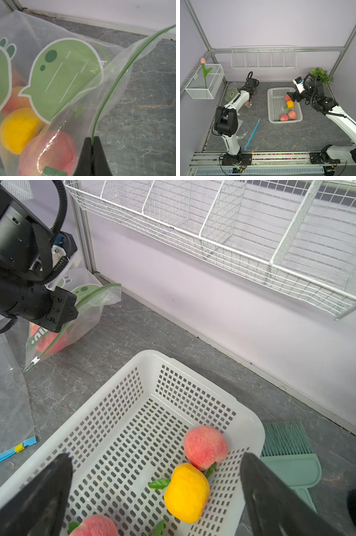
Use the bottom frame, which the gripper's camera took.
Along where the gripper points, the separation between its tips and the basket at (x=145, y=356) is 0.30 m.
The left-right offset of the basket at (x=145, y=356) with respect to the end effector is 0.02 m left.
